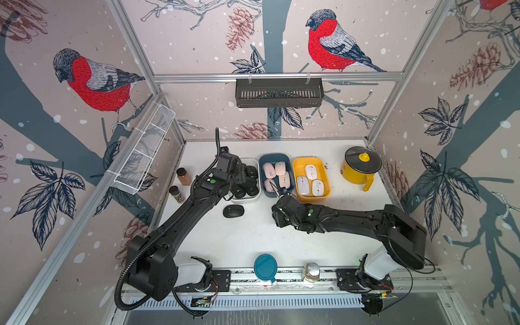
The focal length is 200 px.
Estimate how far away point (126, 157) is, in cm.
71.1
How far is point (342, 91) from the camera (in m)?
1.033
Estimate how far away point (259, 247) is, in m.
0.838
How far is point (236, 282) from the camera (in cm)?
75.8
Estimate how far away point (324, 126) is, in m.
1.215
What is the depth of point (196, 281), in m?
0.614
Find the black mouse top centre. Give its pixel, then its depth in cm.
(252, 189), 97.2 cm
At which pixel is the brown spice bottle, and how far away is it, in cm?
(185, 178), 97.8 cm
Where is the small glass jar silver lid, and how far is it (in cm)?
(312, 270), 67.4 cm
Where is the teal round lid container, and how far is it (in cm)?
(265, 265), 71.5 cm
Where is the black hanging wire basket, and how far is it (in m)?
(269, 93), 1.069 m
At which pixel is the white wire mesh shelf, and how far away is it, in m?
(130, 178), 0.733 m
